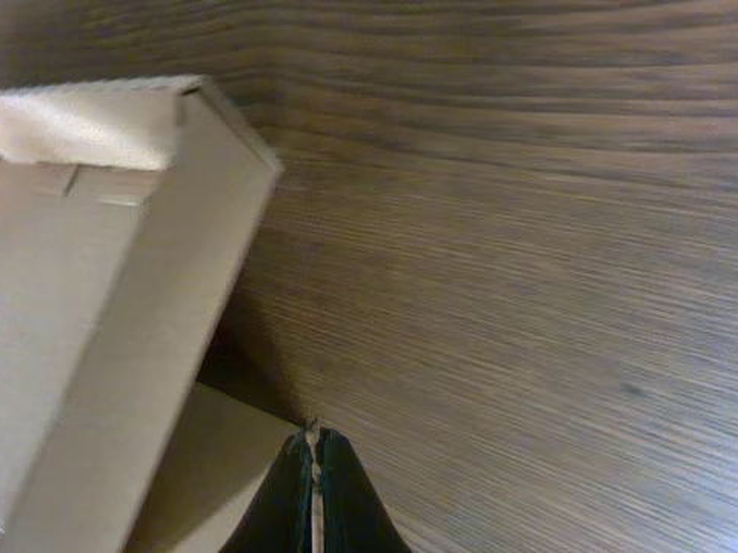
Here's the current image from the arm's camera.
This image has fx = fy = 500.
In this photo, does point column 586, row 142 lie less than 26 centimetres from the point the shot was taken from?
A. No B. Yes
B
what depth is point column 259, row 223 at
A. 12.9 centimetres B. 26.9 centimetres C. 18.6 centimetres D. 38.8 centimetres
C
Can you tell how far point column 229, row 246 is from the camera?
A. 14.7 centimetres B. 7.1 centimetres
A
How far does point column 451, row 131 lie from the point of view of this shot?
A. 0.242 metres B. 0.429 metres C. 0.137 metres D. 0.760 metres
C
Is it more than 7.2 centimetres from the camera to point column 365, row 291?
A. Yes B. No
A
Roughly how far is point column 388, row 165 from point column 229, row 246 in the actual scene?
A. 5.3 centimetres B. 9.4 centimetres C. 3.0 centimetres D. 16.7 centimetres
A
